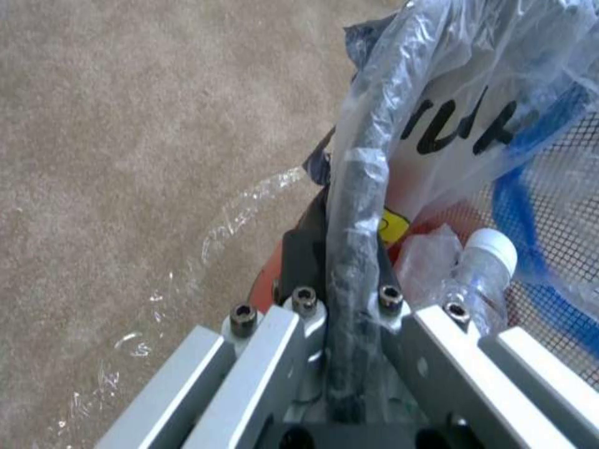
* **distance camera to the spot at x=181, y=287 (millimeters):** 440
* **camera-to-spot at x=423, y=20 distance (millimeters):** 110
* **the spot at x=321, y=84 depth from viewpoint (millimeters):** 724
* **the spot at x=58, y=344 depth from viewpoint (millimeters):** 366
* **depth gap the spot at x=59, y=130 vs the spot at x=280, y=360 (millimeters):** 389
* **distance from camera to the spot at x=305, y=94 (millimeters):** 690
